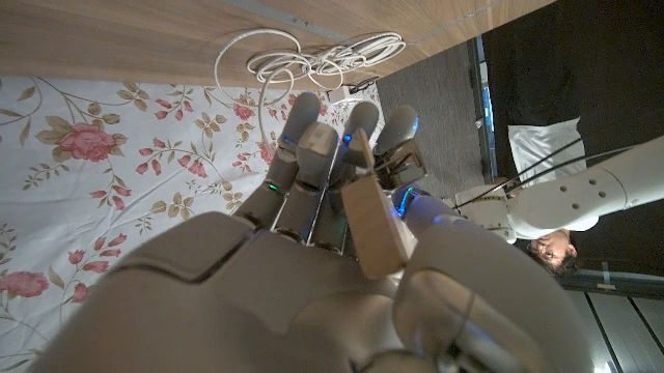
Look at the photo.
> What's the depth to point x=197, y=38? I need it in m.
0.339m
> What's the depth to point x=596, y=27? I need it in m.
1.174m
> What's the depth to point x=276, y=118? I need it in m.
0.654m
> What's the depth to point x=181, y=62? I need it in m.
0.389m
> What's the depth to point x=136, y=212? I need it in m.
0.406m
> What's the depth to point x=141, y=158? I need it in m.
0.416m
